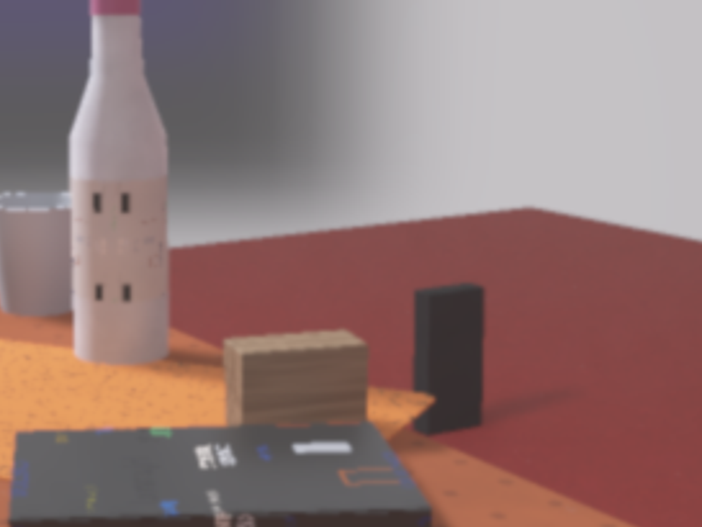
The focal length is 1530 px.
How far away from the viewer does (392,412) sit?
0.86m

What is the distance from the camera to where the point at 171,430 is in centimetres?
76.5

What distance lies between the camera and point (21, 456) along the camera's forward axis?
0.72 meters

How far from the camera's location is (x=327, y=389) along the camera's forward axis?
2.667 ft

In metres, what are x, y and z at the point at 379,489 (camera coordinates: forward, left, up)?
(0.693, -0.011, -0.100)

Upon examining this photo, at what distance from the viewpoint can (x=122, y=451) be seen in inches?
28.79

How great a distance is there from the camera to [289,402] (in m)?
0.81

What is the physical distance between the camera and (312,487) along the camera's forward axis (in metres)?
0.69

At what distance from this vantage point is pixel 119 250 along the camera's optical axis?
0.93 metres

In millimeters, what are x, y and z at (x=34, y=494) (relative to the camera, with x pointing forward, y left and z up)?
(669, 138, -103)

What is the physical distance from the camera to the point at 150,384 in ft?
2.96
